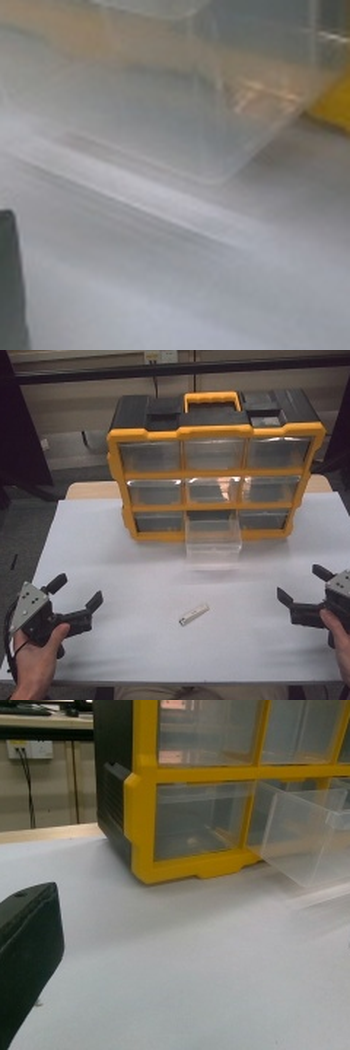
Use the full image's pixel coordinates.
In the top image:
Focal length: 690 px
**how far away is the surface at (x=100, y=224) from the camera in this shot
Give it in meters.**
0.268 m

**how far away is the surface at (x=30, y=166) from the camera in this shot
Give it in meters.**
0.305 m

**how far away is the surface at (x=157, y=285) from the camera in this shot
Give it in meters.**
0.238 m

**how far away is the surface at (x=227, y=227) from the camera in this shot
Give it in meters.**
0.260 m

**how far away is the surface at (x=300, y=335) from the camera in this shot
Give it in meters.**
0.212 m

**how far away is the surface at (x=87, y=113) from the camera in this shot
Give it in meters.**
0.273 m

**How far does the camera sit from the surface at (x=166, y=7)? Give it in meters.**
0.205 m

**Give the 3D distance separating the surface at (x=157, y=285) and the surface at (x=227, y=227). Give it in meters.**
0.038 m

